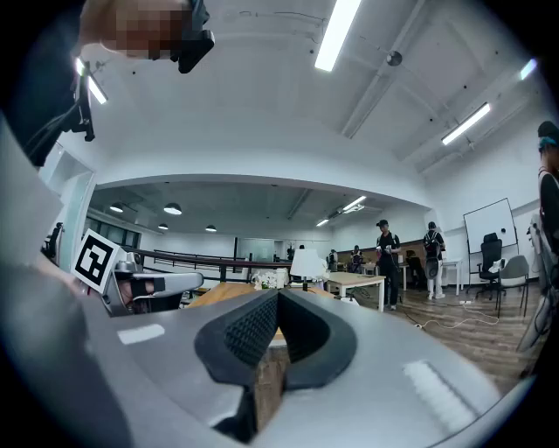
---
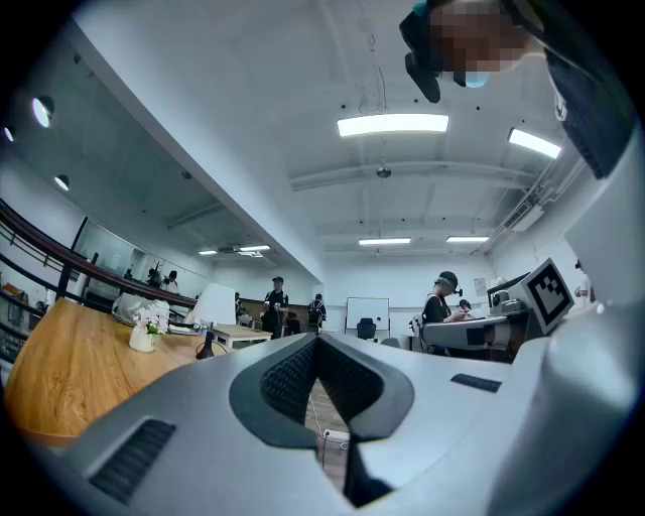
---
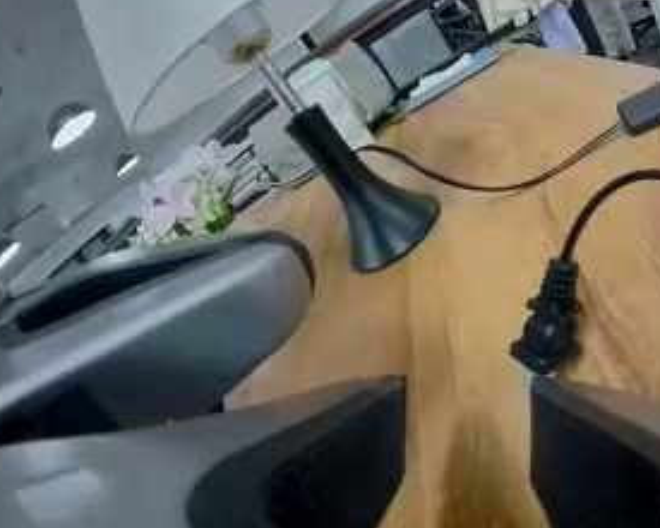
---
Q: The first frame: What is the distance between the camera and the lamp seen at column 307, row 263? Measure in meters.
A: 0.77 meters
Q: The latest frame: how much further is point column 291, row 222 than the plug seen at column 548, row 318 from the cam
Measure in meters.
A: 0.49 meters
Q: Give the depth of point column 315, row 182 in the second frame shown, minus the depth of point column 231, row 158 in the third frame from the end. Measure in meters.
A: 1.00 meters
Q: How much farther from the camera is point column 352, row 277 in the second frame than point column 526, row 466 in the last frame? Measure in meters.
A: 4.31 meters
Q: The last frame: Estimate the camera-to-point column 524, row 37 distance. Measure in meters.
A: 0.76 meters
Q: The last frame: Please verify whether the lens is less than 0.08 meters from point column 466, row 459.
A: no
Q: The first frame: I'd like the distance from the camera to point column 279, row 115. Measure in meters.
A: 2.02 meters
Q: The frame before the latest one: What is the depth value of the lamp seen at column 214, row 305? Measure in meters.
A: 0.56 meters
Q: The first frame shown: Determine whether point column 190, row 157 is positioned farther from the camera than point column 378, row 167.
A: no
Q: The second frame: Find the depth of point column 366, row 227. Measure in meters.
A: 3.76 meters
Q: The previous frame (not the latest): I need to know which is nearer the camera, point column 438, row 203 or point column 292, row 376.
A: point column 292, row 376
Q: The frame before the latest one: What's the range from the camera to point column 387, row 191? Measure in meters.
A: 2.77 meters
